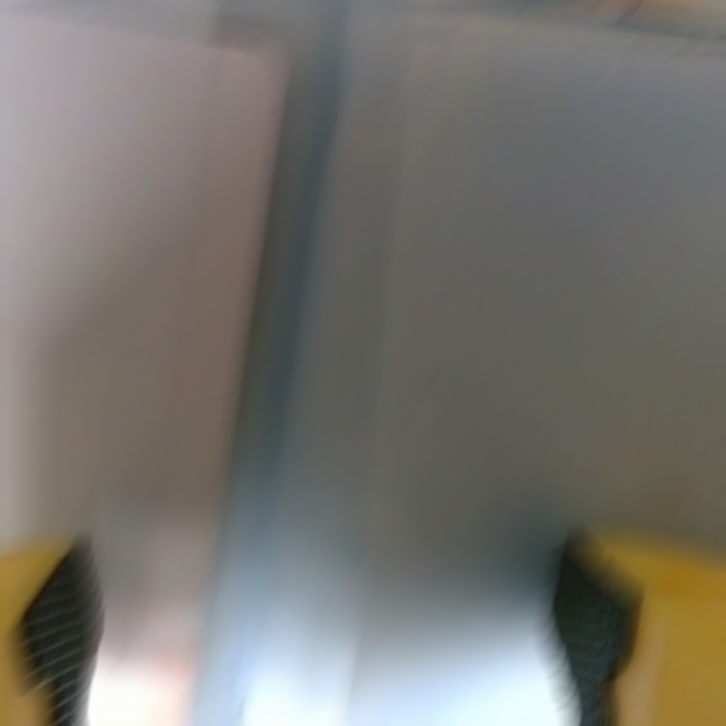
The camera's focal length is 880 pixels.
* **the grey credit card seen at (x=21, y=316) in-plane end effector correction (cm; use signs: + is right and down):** (-3, -3)
